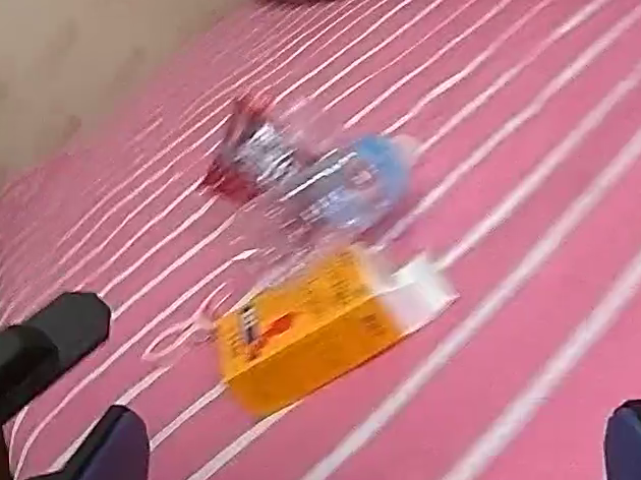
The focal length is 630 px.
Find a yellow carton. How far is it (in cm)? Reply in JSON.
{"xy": [309, 330], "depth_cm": 37.4}
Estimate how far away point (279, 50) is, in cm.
100.6
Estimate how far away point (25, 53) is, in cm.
148.4
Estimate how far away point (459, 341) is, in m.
0.368
